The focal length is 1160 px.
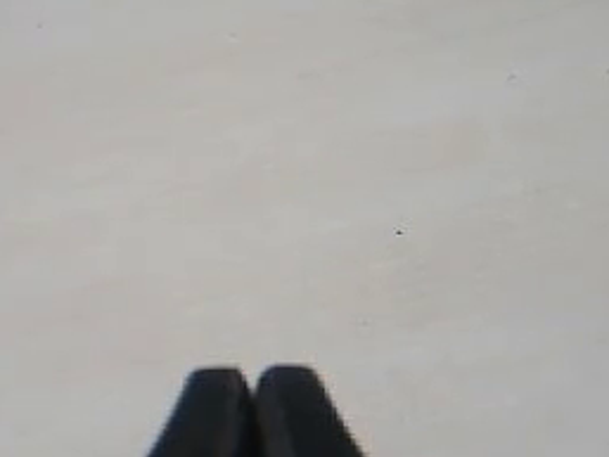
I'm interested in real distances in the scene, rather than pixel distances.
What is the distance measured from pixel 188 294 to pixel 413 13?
0.721ft

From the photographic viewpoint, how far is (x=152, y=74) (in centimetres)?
54.1

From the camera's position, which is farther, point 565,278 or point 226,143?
point 226,143

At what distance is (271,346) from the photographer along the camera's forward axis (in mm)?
392

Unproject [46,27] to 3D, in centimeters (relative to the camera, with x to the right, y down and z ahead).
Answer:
(-13.2, -10.3, 58.6)

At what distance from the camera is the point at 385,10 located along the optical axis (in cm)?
57.2

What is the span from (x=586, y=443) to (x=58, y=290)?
19.0 cm

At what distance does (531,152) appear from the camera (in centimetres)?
46.9

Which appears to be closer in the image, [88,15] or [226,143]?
[226,143]

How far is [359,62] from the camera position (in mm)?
536

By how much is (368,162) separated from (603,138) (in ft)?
0.306

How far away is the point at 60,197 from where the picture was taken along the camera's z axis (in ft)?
1.537

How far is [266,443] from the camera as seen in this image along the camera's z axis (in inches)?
3.94

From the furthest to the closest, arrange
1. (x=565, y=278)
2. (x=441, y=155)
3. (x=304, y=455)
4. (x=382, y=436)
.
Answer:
(x=441, y=155), (x=565, y=278), (x=382, y=436), (x=304, y=455)

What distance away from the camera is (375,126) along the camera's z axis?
19.41 inches

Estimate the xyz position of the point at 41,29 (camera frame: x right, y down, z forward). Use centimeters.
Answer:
(-13.4, -10.2, 58.4)

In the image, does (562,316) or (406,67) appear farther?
(406,67)

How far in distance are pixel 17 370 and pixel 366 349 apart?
0.384ft

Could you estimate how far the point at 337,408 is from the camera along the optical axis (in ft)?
1.191

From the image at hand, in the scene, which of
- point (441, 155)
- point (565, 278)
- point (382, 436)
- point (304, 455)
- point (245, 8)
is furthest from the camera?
point (245, 8)

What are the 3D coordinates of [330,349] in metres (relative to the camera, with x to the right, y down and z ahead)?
(0.008, 0.040, 0.390)

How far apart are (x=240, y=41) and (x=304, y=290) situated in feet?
0.613
